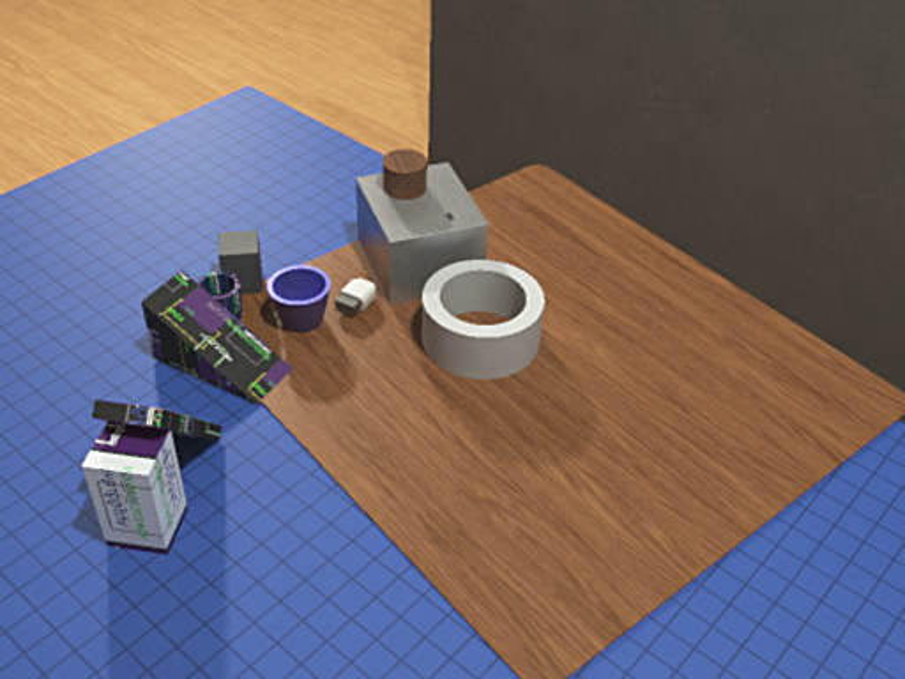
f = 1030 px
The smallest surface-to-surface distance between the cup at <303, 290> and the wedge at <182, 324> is 33 mm.
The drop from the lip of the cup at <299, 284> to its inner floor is 32 mm.
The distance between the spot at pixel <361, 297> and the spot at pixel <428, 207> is 104 mm.
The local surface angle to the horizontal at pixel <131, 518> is 90°.
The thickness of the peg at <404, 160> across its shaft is 42 mm.
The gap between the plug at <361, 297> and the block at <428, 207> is 9 mm.
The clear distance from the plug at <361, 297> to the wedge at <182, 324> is 81 mm.
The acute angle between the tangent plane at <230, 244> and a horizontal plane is 1°.
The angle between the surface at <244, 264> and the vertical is 0°.
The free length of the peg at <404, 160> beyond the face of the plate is 29 mm.
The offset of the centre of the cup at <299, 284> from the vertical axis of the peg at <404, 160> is 142 mm.
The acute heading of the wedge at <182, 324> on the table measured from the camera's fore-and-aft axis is 62°.
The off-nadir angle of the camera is 48°.
